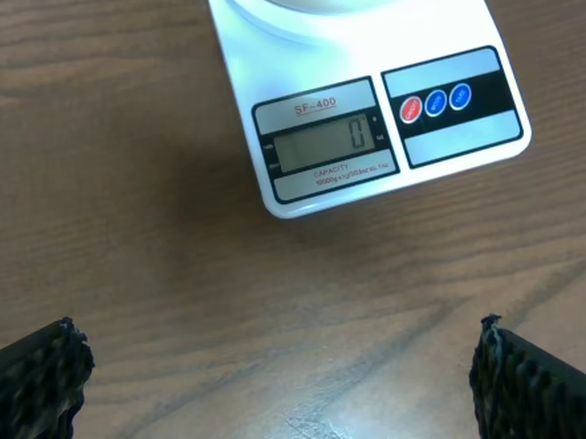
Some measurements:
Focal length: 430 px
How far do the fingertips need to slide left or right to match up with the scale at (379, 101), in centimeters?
right by 5 centimeters
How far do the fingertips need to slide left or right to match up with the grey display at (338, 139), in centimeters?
right by 3 centimeters
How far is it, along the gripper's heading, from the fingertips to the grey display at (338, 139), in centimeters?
roughly 15 centimeters
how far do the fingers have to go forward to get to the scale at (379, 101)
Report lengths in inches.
roughly 6 inches
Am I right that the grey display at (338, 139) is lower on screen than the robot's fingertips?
no
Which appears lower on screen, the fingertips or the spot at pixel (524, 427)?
the spot at pixel (524, 427)
